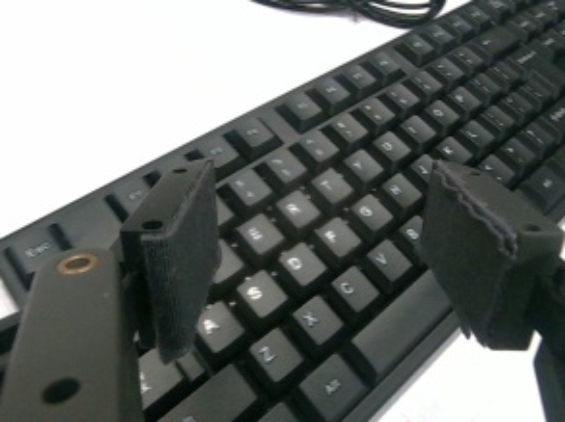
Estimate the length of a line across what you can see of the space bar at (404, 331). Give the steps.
Actual span ~ 1.6 cm
Edges: (384, 311), (416, 344)
Apparent span = sqrt((416 - 384)**2 + (344 - 311)**2) = 46 px
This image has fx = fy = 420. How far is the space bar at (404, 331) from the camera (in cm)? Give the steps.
Distance from the camera = focal length * actual span / apparent span = 420 * 1.6 / 46 = 14.6 cm
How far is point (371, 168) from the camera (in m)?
0.180
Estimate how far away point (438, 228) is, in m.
0.104
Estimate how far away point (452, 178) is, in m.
0.101
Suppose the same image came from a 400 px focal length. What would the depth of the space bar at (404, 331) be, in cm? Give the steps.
Distance from the camera = focal length * actual span / apparent span = 400 * 1.6 / 46 = 13.9 cm
